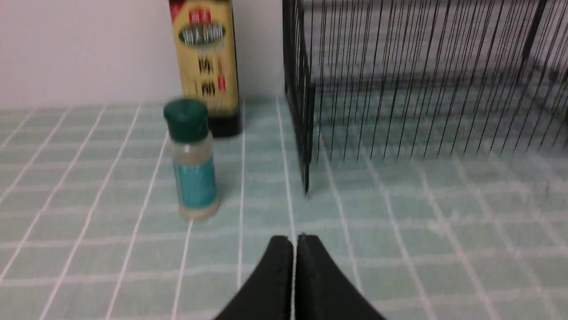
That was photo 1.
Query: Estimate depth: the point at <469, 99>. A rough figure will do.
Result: 0.61 m.
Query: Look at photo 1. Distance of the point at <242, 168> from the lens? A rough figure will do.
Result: 0.45 m.
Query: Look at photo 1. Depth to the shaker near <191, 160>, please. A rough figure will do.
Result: 0.35 m.
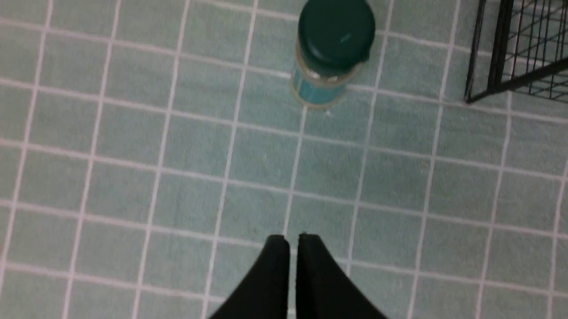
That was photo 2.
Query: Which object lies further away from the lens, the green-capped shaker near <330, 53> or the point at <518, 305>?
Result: The point at <518, 305>.
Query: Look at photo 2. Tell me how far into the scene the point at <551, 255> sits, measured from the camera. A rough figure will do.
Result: 0.29 m.
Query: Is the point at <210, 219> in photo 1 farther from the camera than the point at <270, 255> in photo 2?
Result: Yes.
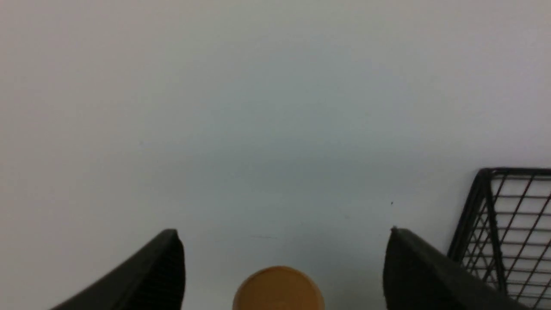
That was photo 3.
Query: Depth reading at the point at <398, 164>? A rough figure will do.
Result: 0.21 m.
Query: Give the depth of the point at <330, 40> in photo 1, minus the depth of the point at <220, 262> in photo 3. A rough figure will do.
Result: 0.29 m.
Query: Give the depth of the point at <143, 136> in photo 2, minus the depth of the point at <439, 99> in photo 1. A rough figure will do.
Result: -0.32 m.
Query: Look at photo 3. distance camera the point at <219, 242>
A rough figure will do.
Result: 0.26 m.
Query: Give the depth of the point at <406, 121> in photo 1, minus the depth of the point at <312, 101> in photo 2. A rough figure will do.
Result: 0.28 m.
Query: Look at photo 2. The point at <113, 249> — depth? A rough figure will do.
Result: 0.28 m.
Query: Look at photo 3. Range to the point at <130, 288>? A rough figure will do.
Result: 0.08 m.
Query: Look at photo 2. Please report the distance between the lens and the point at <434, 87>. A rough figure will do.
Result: 0.29 m.
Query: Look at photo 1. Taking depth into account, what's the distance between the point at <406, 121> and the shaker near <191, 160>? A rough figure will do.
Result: 0.32 m.
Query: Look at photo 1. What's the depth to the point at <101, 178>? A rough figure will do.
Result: 0.43 m.
